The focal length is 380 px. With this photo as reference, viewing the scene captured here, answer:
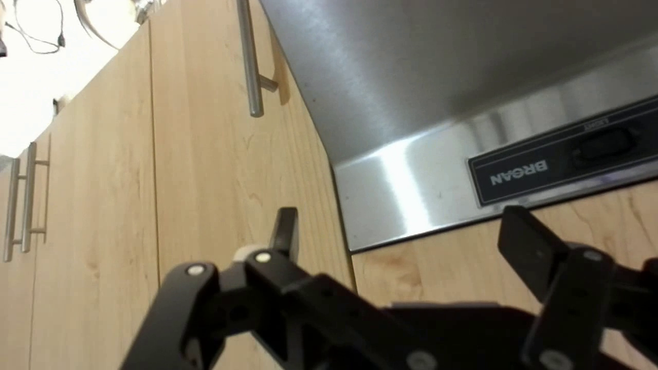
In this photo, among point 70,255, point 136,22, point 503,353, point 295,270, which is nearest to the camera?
point 503,353

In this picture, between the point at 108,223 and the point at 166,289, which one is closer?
the point at 166,289

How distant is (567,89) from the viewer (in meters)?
0.206

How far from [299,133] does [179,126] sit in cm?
19.7

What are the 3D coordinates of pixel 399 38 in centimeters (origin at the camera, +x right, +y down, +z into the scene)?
(3.5, -7.6, 19.4)

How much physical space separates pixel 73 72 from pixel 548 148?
5.110ft

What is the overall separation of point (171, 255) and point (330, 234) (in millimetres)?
220

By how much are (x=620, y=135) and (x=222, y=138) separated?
0.332 meters

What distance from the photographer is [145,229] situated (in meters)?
0.460

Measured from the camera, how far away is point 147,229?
1.499 feet

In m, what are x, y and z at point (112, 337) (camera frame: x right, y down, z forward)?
(-0.271, 0.188, 0.468)

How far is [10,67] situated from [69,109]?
0.815 m

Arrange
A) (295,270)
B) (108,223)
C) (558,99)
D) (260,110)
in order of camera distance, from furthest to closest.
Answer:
(108,223)
(260,110)
(558,99)
(295,270)

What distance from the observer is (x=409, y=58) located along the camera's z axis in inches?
8.06

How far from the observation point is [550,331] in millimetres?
77

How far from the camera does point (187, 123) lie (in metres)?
0.440

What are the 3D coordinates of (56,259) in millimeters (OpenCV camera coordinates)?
(-448, 121, 616)

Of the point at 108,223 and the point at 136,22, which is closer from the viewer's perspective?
the point at 108,223

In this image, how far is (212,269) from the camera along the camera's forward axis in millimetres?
108

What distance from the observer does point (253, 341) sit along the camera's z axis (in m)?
0.323

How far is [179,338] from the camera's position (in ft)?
0.270

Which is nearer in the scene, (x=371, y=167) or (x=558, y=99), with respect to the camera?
(x=558, y=99)

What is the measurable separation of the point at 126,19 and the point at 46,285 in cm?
88.6
